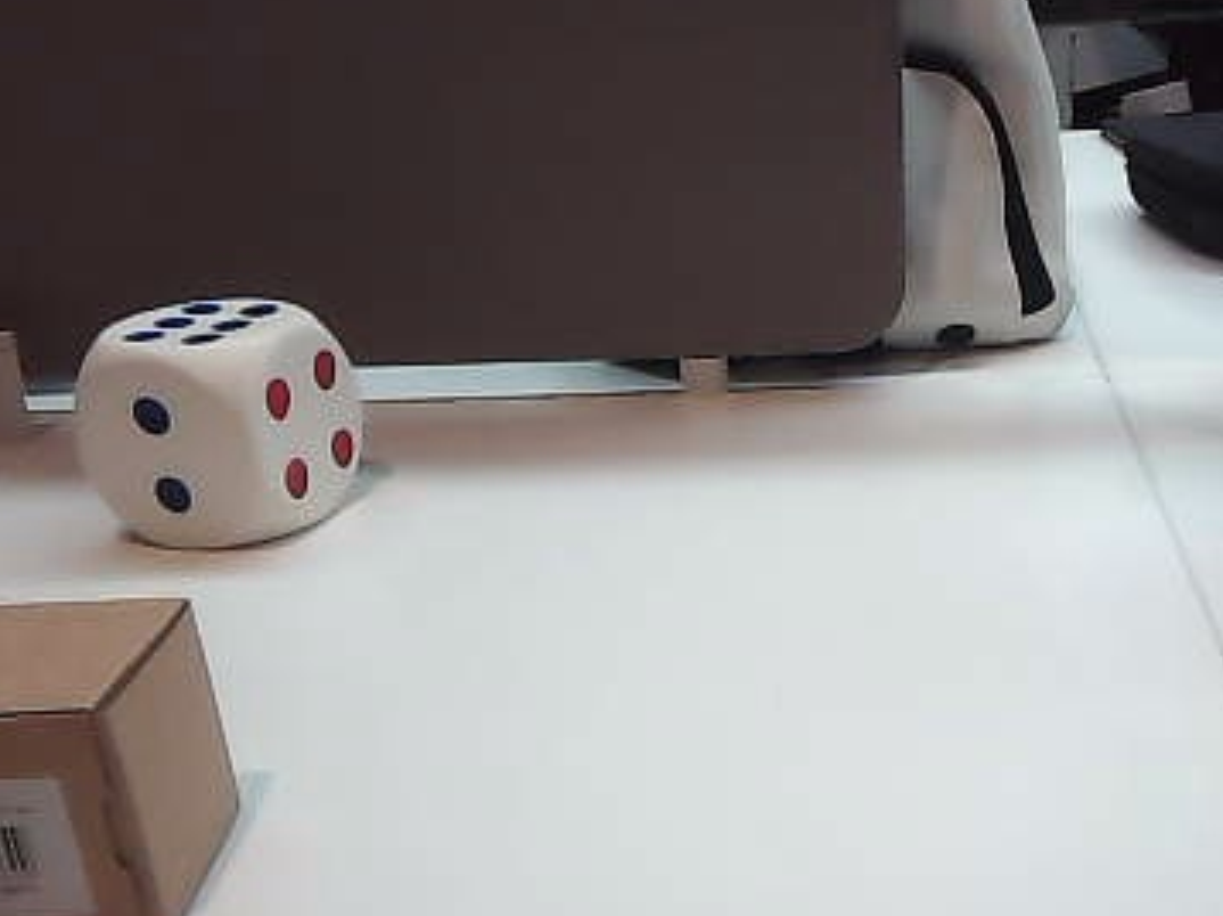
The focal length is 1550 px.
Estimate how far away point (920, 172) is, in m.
0.774
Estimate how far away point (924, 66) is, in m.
0.760
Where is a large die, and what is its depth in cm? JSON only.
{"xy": [213, 405], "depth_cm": 59.0}
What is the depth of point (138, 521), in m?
0.623
